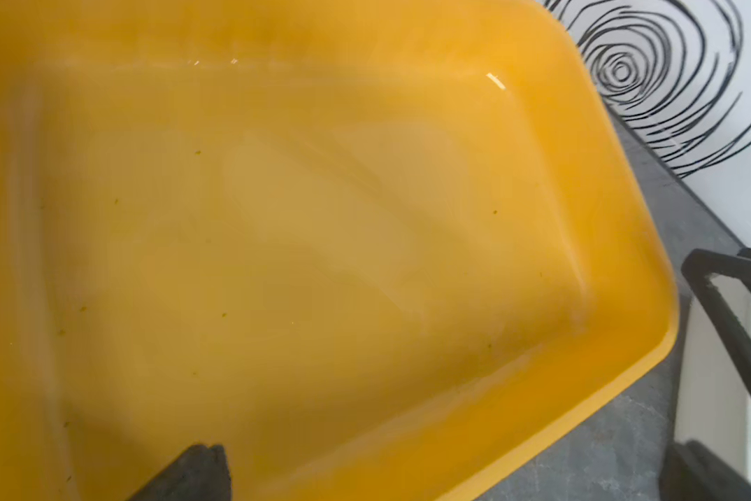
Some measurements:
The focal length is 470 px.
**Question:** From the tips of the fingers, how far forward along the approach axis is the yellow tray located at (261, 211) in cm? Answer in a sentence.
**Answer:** The forward offset of the yellow tray from the gripper's fingertips along the tool axis is 16.0 centimeters.

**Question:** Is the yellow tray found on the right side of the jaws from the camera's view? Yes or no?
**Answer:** no

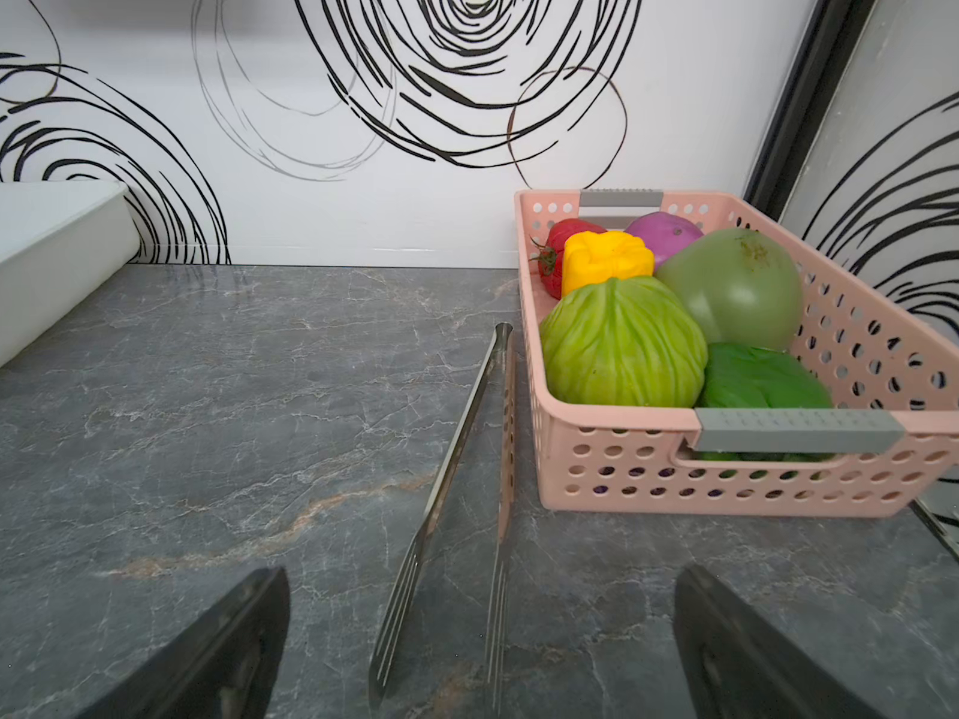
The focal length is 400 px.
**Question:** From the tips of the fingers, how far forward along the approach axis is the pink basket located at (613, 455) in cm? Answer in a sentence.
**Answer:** The forward offset of the pink basket from the gripper's fingertips along the tool axis is 8.7 centimeters.

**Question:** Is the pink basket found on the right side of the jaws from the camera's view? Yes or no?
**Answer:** yes

